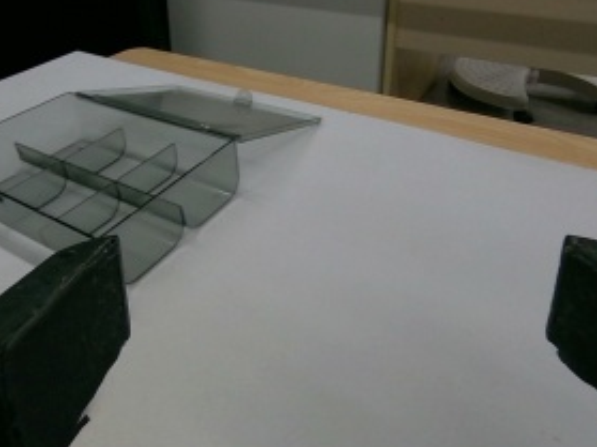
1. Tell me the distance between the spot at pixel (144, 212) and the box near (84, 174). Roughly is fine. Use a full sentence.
The distance of the spot at pixel (144, 212) from the box near (84, 174) is about 103 millimetres.
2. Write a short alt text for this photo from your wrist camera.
Open clear divided box on white tabletop
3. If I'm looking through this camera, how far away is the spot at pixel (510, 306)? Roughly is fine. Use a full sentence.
The distance from the camera to the spot at pixel (510, 306) is 251 millimetres.
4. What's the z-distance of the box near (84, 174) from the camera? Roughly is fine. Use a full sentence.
In this image, the depth of the box near (84, 174) is roughly 335 millimetres.
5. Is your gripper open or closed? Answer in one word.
Open
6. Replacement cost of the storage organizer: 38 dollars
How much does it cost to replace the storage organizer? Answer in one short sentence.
Replacing the storage organizer costs 38 dollars.
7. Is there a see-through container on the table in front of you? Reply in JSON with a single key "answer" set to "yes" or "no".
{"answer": "yes"}
